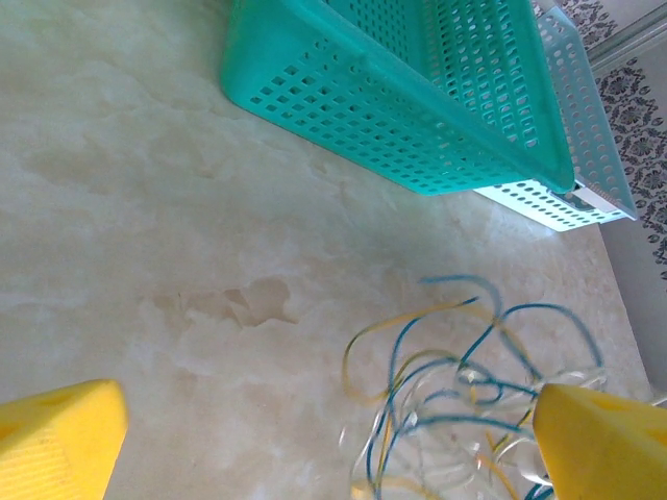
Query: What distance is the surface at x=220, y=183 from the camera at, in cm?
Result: roughly 23.2 centimetres
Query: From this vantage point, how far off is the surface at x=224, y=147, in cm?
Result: roughly 24.1 centimetres
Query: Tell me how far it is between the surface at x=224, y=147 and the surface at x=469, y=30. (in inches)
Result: roughly 11.0 inches
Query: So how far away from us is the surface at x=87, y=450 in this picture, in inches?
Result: roughly 3.2 inches
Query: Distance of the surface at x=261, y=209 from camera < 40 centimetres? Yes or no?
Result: yes
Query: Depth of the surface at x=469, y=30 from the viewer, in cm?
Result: roughly 38.0 centimetres
